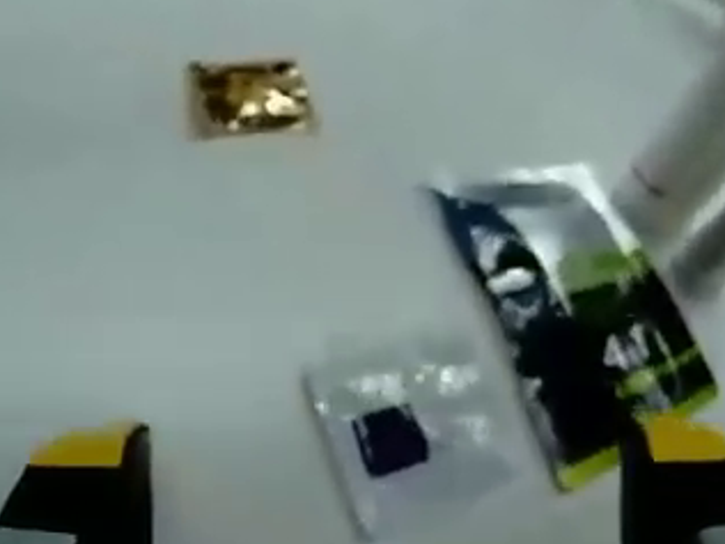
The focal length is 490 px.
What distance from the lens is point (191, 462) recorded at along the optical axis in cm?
13.7

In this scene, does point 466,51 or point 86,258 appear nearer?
point 86,258

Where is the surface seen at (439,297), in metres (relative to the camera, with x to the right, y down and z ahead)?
(0.031, 0.010, 0.196)

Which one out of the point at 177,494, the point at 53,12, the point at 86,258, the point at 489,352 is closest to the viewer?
the point at 177,494

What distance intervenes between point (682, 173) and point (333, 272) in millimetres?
191

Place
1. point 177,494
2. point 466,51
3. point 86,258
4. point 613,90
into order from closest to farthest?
point 177,494 < point 86,258 < point 466,51 < point 613,90

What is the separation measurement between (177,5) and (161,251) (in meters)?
0.199

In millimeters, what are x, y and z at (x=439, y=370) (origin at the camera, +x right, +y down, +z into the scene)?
(28, 37, 177)

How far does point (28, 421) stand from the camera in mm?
126

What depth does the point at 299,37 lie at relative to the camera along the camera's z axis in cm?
28.0

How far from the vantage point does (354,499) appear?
0.144 m

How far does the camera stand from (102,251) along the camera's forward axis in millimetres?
167

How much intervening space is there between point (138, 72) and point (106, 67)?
0.020 m

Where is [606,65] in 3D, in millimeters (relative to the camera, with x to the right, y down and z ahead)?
(238, -195, 399)

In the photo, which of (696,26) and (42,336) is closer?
(42,336)

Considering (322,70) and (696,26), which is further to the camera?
(696,26)

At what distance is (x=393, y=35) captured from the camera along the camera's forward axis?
0.310 m

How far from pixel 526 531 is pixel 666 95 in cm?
45.9

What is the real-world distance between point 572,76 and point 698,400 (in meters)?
0.277

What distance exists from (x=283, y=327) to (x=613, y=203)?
0.668ft

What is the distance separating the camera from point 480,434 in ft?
0.547

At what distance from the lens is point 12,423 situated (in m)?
0.124

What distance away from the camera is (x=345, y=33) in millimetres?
295
